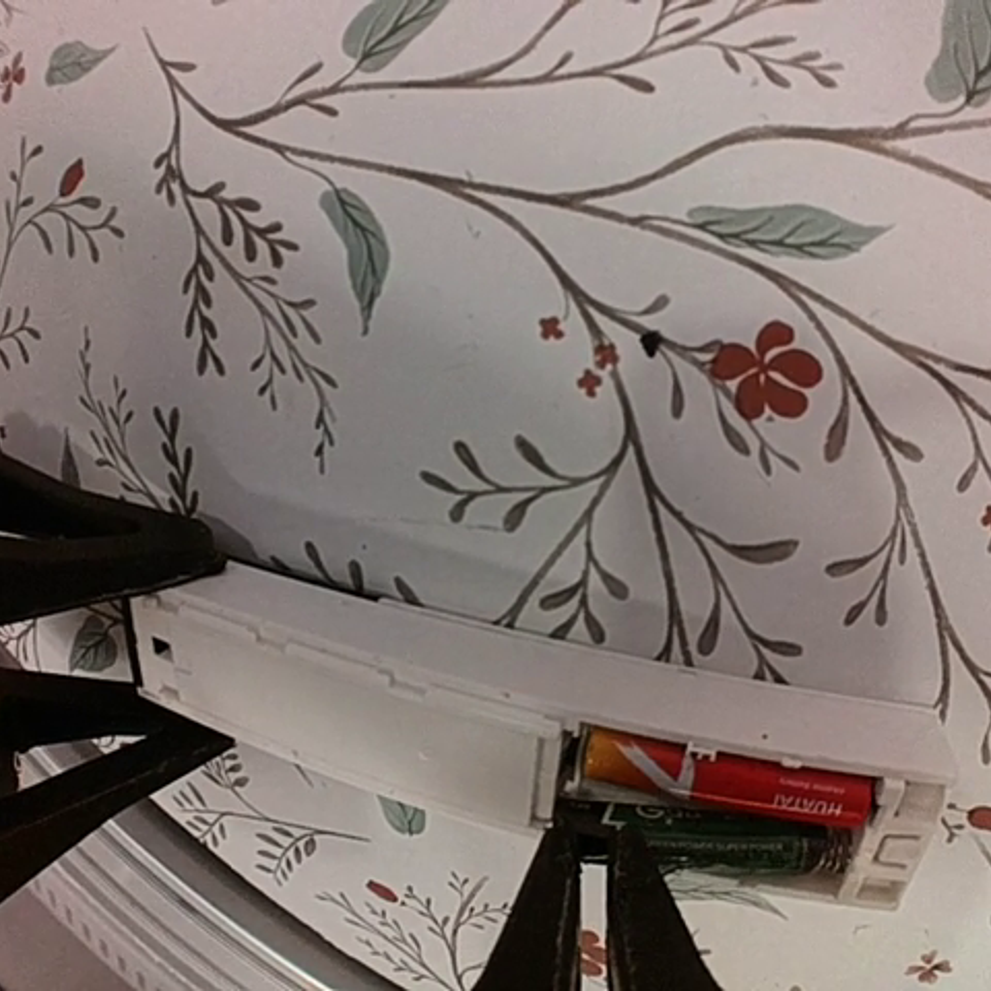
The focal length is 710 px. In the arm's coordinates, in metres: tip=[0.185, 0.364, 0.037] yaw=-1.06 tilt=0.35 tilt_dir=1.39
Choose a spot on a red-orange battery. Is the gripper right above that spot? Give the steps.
Red-orange battery: at (736, 783)
Spot straight below the gripper: (603, 821)
Offset right in the image: about 0.020 m
Offset up in the image: about 0.009 m
Image right, in the arm's axes = (cos(yaw), sin(yaw)) = (cos(-1.06), sin(-1.06)) = (0.489, -0.872)
Image up, in the arm's axes = (-sin(yaw), cos(yaw)) = (0.872, 0.489)
Move = offset right * image right + offset up * image up = 0.020 * (0.489, -0.872) + 0.009 * (0.872, 0.489) = (0.018, -0.013) m
Goal = tip + move = (0.185, 0.364) + (0.018, -0.013) = (0.203, 0.351) m
Length of the move = sqrt(0.018^2 + (-0.013)^2) = 0.022 m
Lined up (within 0.02 m)? 0.022 >= 0.02, so no
